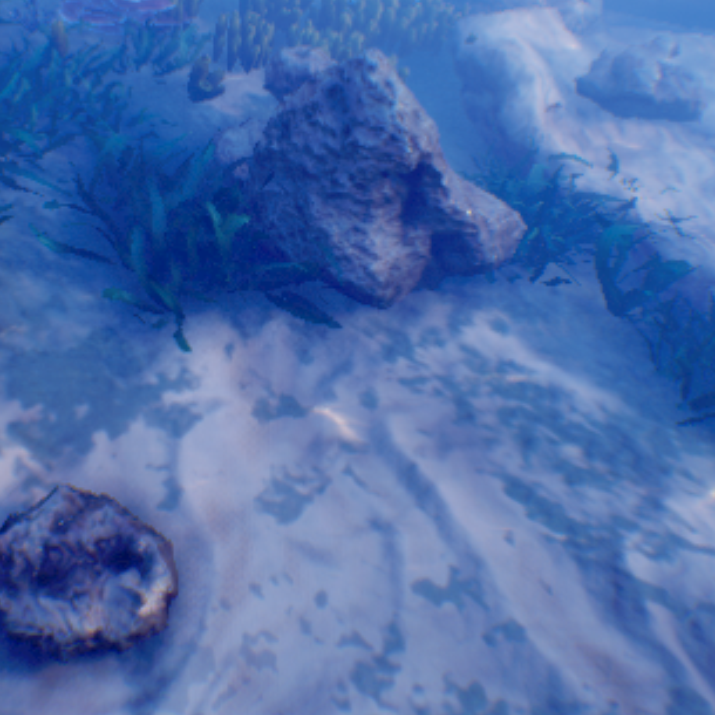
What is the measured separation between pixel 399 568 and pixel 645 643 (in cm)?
141

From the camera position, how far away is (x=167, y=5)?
30.0ft

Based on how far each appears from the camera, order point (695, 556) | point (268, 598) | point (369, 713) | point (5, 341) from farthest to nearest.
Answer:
point (5, 341) > point (695, 556) > point (268, 598) > point (369, 713)

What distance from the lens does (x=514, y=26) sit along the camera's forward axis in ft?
37.9

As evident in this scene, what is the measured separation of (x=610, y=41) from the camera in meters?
12.9

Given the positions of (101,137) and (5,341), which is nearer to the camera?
(5,341)

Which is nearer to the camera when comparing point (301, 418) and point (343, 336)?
point (301, 418)

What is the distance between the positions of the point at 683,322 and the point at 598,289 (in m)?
0.87

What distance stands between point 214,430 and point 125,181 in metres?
2.89

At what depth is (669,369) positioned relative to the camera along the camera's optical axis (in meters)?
7.52

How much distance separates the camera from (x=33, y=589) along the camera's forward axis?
4463 millimetres

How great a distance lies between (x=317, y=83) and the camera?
6505 mm

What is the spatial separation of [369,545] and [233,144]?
4586mm

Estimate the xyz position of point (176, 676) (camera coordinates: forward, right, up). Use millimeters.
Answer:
(4551, -1066, -1771)

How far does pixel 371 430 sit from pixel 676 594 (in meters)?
2.20

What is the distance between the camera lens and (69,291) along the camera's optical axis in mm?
6425

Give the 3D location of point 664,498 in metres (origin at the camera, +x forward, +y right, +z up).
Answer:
(5.90, 2.11, -0.91)

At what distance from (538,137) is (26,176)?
250 inches

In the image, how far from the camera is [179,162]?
7.32 m

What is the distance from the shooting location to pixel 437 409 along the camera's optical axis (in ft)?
21.0

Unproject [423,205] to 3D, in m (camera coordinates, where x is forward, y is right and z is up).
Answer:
(7.02, 0.59, 1.46)

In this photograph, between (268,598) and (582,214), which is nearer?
(268,598)

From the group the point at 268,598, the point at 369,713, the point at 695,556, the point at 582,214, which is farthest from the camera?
the point at 582,214
